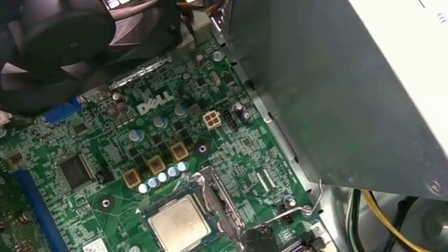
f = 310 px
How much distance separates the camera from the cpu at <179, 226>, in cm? 20.5 cm
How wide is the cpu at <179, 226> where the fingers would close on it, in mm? 34 mm
